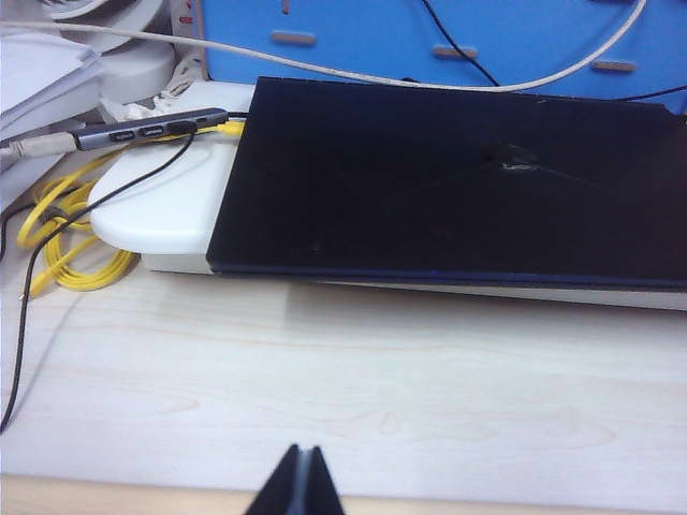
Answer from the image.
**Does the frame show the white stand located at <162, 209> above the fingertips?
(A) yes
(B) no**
A

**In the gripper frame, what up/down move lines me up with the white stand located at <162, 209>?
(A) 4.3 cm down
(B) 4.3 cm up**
A

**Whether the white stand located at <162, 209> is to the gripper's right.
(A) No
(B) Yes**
A

